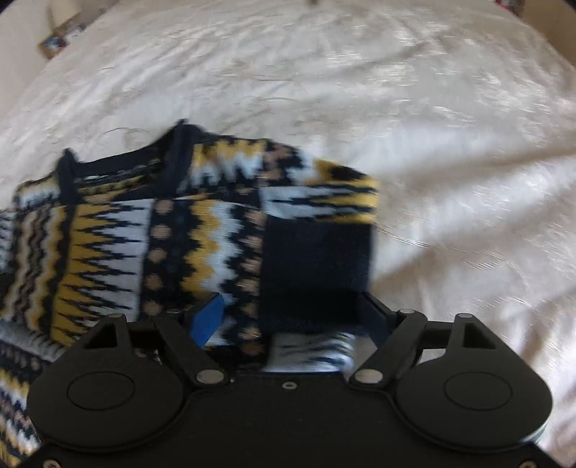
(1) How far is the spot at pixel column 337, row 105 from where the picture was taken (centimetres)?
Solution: 21.2 cm.
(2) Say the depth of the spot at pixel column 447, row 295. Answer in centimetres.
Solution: 13.8 cm.
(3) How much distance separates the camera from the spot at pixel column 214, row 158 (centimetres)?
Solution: 18.8 cm.
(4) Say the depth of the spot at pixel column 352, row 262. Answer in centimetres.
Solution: 13.9 cm.
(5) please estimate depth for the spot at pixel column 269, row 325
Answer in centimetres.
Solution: 13.2 cm.
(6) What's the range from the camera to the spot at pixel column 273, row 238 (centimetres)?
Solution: 15.2 cm.
